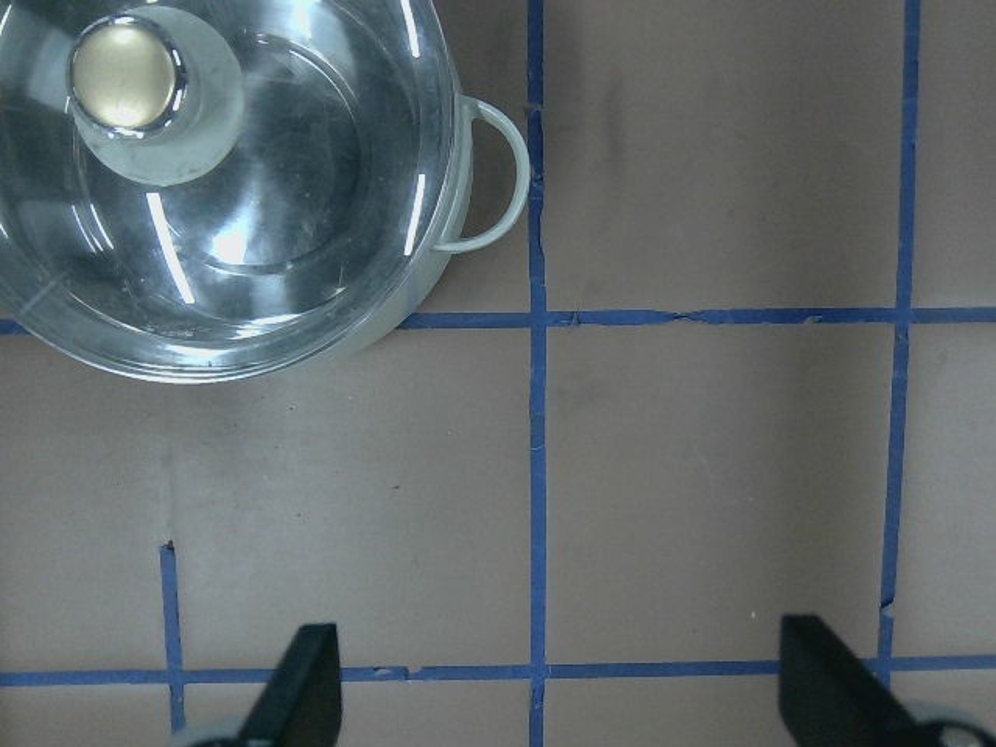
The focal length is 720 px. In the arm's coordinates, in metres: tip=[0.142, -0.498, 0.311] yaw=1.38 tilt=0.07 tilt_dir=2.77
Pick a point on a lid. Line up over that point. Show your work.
Lid: at (298, 187)
Going straight down, the gripper lands at: (515, 443)
Gap right in the picture ≈ -0.118 m
Gap up in the picture ≈ 0.154 m
Picture right, in the arm's axes = (cos(yaw), sin(yaw)) = (cos(1.38), sin(1.38)) = (0.190, 0.982)
Picture up, in the arm's axes = (-sin(yaw), cos(yaw)) = (-0.982, 0.190)
Move = gap right × picture right + gap up × picture up = -0.118 × (0.190, 0.982) + 0.154 × (-0.982, 0.190) = (-0.174, -0.087) m
Goal = tip + move = (0.142, -0.498) + (-0.174, -0.087) = (-0.032, -0.585) m
Distance to move = √((-0.174)² + (-0.087)²) = 0.195 m
Lined up before moving (within 0.02 m)? 0.195 ≥ 0.02, so no
